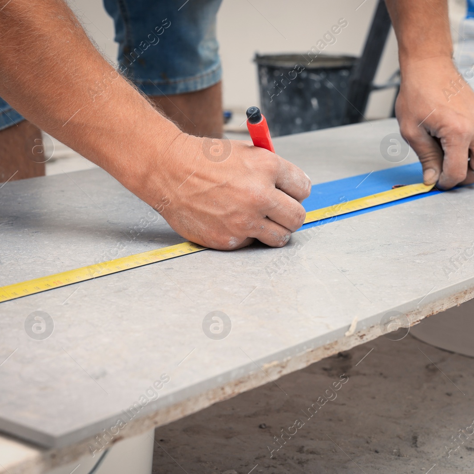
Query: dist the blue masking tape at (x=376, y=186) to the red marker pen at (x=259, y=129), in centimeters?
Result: 23.1 cm
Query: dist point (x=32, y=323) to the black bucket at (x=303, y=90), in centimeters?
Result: 163.6 cm
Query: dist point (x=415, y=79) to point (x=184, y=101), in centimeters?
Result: 41.6 cm
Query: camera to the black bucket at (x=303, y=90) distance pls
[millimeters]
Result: 2260 mm
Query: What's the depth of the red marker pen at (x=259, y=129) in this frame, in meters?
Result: 0.801 m
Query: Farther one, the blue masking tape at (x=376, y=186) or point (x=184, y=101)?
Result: Point (x=184, y=101)
